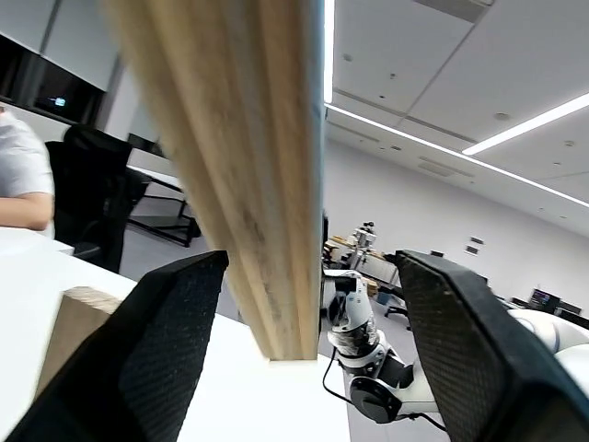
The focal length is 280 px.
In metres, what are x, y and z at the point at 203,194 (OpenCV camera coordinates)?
(-0.033, -0.015, 0.093)

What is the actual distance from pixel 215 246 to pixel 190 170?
3.1 centimetres

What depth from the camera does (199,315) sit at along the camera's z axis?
0.077 m

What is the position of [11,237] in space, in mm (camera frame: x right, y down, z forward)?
(-726, -7, 686)

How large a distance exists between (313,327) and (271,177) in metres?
0.093

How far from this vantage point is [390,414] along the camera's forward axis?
0.339m

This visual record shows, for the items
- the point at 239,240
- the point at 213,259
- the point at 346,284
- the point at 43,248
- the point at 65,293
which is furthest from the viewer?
the point at 43,248

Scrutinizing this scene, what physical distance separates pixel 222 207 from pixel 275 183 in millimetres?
21

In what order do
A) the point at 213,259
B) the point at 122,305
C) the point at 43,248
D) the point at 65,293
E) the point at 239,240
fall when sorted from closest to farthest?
the point at 122,305 < the point at 213,259 < the point at 239,240 < the point at 65,293 < the point at 43,248

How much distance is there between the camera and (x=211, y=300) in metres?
0.085

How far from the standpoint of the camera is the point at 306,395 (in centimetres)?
53.6

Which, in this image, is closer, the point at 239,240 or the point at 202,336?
the point at 202,336

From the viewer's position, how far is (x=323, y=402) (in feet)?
1.760

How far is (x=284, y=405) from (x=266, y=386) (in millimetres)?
50

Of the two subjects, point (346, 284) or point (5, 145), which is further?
point (5, 145)

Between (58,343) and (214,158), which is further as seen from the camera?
(58,343)

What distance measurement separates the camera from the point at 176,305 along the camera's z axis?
0.212 ft

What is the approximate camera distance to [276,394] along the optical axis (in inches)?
19.96

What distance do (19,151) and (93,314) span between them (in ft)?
3.311

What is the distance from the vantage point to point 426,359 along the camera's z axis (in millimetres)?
75

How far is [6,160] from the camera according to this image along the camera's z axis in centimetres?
79.3

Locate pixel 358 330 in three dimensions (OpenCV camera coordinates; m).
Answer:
(0.067, 0.111, 0.342)

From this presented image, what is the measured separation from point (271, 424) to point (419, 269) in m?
0.463
